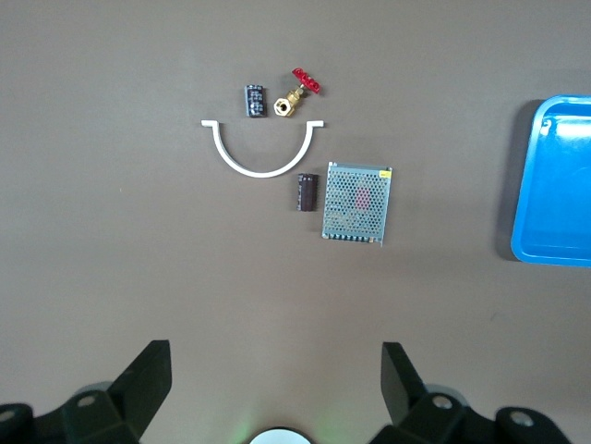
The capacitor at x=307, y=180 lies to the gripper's right.
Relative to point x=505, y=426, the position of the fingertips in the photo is higher.
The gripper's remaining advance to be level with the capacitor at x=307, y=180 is 43.2 centimetres.
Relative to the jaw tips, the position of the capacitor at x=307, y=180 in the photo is higher.
